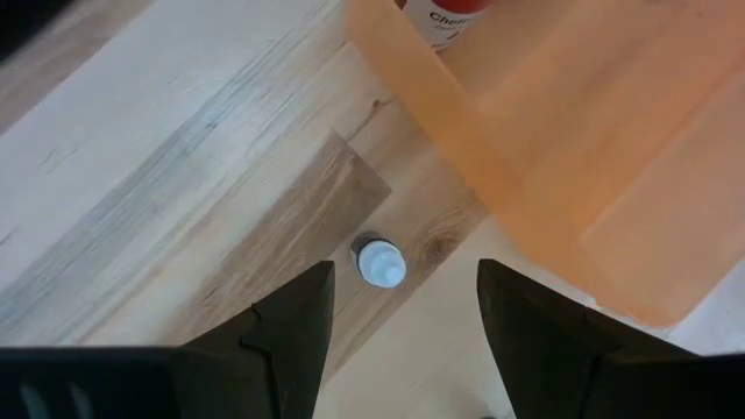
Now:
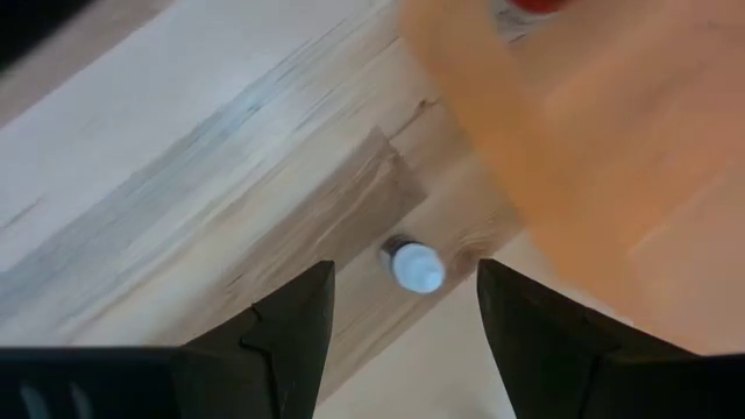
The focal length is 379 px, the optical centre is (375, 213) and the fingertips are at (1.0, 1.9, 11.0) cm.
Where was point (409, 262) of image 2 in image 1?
[373, 259]
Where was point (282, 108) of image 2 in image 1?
[239, 122]
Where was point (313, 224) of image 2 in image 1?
[282, 231]
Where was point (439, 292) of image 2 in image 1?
[406, 286]
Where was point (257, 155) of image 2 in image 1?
[219, 171]
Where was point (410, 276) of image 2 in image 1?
[373, 272]
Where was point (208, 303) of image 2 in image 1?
[189, 316]
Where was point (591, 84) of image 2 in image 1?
[536, 72]
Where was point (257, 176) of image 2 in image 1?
[222, 191]
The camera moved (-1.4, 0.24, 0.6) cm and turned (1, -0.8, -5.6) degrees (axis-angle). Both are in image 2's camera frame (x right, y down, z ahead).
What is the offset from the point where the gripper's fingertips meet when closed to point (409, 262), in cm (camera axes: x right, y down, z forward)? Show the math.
In image 1: (373, 259)
Lens distortion: small
Corrected for the turn = (373, 259) rotated by (-1, 0.8, 5.6) degrees = (373, 266)
Disparity in x = 373 - 409 = -36 px
Pixels from centre = 373 - 375 = -2 px
Depth = (focal length · move right - pixels from centre · move ahead) / disparity = (379 · (-1.4) - (-2) · 0.6) / (-36) = (-530.6 - (-1.2)) / (-36) = -529.4 / (-36) = 14.7 cm
Right of the camera = (x - centre x) · depth / focal length = (409 - 375) · 14.7 / 379 = 1.3 cm
Down from the camera = (y - centre y) · depth / focal length = (262 - 213) · 14.7 / 379 = 1.9 cm
From the fingertips = (right, down, depth) - fingertips = (1.3, 1.9, 14.7) - (1.0, 1.9, 11.0) = (0.3, 0.0, 3.7) cm
Is that point where the fingertips would close? no
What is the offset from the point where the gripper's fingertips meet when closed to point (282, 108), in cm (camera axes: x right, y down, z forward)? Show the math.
In image 1: (239, 122)
Lens distortion: small
Corrected for the turn = (239, 122) rotated by (-1, 0.8, 5.6) degrees = (255, 117)
Disparity in x = 255 - 282 = -27 px
Pixels from centre = 255 - 375 = -120 px
Depth = (focal length · move right - pixels from centre · move ahead) / disparity = (379 · (-1.4) - (-120) · 0.6) / (-27) = (-530.6 - (-72)) / (-27) = -458.6 / (-27) = 17.0 cm
Right of the camera = (x - centre x) · depth / focal length = (282 - 375) · 17.0 / 379 = -4.2 cm
Down from the camera = (y - centre y) · depth / focal length = (108 - 213) · 17.0 / 379 = -4.7 cm
From the fingertips = (right, down, depth) - fingertips = (-4.2, -4.7, 17.0) - (1.0, 1.9, 11.0) = (-5.2, -6.6, 6.0) cm
Is that point where the fingertips would close? no
